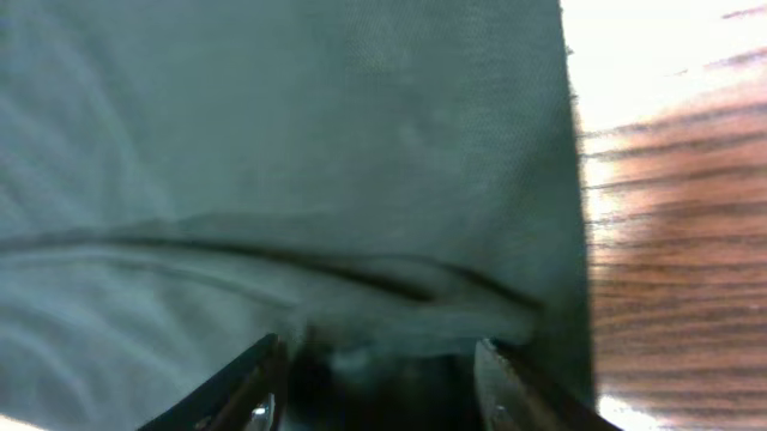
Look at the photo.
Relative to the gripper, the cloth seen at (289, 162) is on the left.
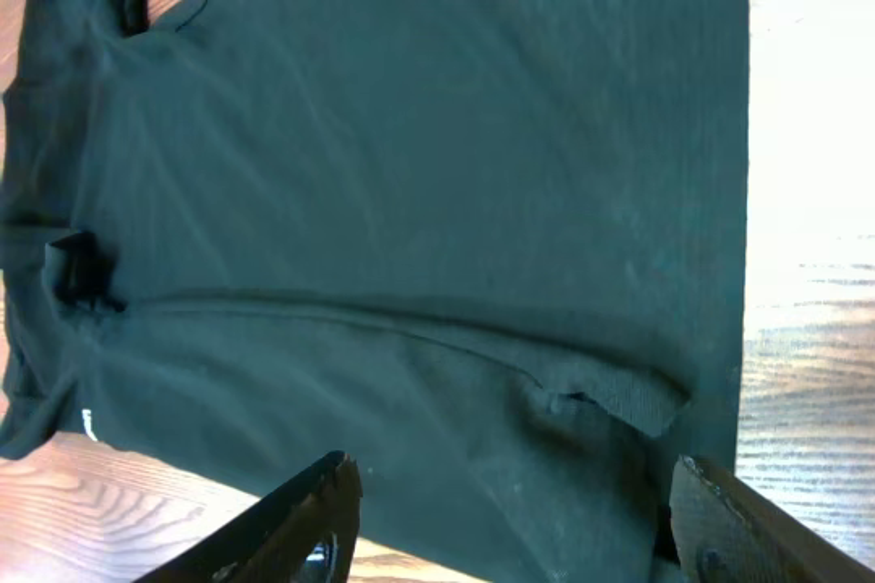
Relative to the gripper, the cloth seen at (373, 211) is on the left.
